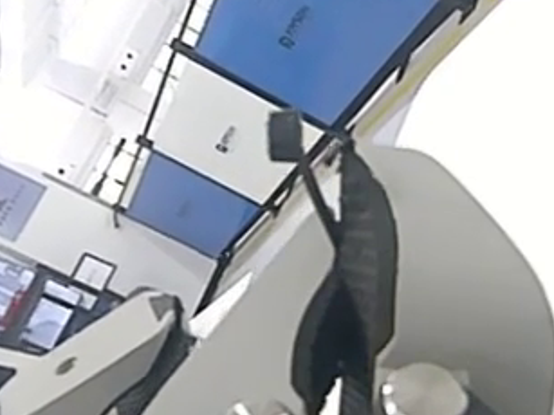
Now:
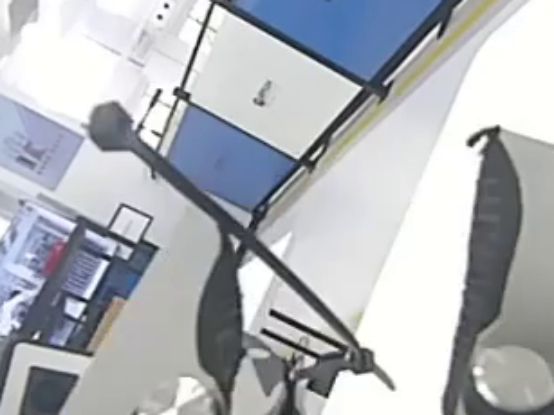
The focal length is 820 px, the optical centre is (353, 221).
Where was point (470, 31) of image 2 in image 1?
[427, 75]
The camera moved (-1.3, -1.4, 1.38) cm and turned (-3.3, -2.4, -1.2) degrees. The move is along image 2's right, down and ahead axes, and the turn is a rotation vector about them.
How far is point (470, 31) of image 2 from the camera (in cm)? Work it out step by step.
Same point in image 1: (427, 75)
Lens distortion: small
With the camera's turn undone = (427, 75) rotated by (3.3, 2.4, 1.2) degrees = (466, 27)
Shift in x = 466 - 470 = -4 px, too small to triangulate
Estimated depth ~ 324.6 cm
